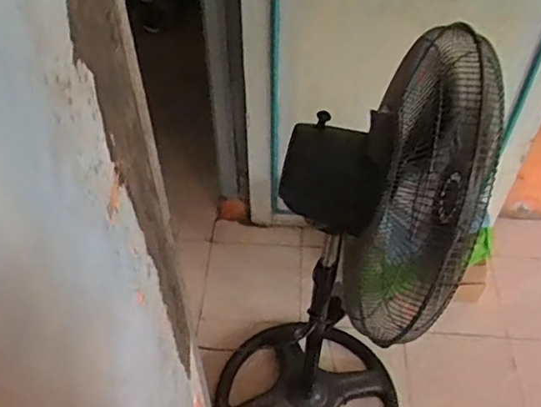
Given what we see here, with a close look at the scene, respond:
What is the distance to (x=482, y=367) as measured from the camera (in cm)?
156.5

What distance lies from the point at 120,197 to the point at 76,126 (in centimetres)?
12.6

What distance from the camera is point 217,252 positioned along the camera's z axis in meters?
1.88

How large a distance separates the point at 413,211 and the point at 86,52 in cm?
61.3

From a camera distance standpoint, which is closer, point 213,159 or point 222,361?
point 222,361

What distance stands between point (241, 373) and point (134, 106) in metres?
1.15

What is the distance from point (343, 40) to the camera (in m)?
1.47

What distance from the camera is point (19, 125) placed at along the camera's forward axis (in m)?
0.34

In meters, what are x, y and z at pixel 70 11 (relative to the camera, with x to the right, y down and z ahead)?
(-0.143, -0.137, 0.410)

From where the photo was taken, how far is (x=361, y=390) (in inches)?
58.72

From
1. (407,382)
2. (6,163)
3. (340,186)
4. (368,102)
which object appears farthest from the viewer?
(368,102)

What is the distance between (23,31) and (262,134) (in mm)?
1418

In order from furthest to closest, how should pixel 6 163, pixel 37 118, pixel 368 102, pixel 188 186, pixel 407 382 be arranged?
pixel 188 186, pixel 368 102, pixel 407 382, pixel 37 118, pixel 6 163

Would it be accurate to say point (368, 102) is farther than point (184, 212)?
No

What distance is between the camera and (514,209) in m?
1.84

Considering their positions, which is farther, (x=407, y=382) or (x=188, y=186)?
(x=188, y=186)

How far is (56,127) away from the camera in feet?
1.29

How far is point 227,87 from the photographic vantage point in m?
1.67

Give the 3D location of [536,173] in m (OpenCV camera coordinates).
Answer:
(0.782, -0.087, 1.719)

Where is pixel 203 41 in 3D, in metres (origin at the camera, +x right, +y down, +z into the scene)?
(-0.185, -0.444, 1.584)

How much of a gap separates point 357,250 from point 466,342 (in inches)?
33.11

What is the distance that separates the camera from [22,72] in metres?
0.34

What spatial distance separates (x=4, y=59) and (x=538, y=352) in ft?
5.37
